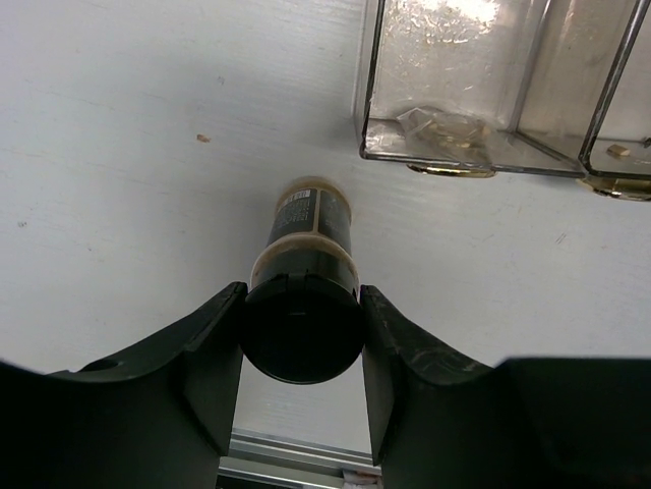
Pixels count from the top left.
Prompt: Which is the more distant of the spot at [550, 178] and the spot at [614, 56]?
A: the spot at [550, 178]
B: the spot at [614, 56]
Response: A: the spot at [550, 178]

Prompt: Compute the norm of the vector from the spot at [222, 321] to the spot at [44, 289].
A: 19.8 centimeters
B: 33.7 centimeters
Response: A: 19.8 centimeters

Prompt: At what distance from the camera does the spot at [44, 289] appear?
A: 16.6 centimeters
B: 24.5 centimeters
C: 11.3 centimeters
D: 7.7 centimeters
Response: B: 24.5 centimeters

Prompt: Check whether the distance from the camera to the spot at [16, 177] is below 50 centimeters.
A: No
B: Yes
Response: B: Yes

